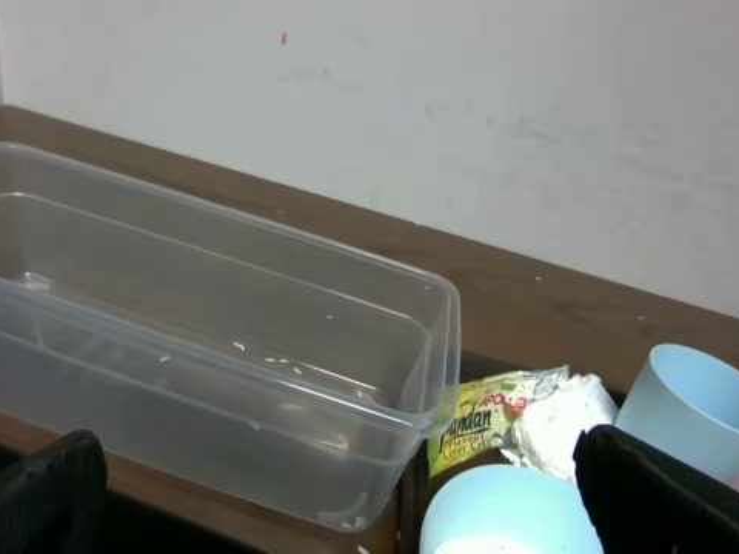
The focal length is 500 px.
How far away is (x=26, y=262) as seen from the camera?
35.1cm

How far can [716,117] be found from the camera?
52.5cm

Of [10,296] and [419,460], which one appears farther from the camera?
[419,460]

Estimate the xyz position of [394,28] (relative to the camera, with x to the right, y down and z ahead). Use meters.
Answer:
(0.026, -0.261, 0.525)

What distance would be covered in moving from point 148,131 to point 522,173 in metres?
0.458

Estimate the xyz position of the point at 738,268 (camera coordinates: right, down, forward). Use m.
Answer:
(0.422, -0.010, 0.592)

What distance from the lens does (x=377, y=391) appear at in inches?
13.66

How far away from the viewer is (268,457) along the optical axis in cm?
23.2

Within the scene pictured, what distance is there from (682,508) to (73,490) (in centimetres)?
9.4

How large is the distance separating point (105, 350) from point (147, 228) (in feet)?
0.422

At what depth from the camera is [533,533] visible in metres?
0.255

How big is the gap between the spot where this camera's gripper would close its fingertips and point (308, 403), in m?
0.114

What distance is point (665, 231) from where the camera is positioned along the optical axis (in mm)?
583

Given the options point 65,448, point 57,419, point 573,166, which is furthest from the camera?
point 573,166

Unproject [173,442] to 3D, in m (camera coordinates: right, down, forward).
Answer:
(-0.097, 0.082, 0.241)

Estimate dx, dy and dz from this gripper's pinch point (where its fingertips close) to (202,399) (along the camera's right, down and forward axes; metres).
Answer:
(-0.069, 0.021, 0.124)

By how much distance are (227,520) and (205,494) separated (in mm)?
19

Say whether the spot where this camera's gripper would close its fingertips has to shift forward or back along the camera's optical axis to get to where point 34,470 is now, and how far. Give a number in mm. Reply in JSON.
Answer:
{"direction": "back", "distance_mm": 22}

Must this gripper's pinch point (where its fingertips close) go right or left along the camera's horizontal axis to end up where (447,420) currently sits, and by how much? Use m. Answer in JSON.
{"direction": "right", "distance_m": 0.038}

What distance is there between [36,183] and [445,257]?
1.286ft

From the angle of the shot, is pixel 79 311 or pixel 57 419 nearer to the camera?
pixel 79 311

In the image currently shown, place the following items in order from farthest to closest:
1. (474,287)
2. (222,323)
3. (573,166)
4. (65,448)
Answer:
(573,166)
(474,287)
(222,323)
(65,448)

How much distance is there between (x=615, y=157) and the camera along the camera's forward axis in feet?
1.819

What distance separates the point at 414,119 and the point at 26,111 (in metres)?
0.500

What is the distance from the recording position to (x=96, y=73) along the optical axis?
1.937ft

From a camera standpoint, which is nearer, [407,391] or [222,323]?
[407,391]

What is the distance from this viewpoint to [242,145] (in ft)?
1.989
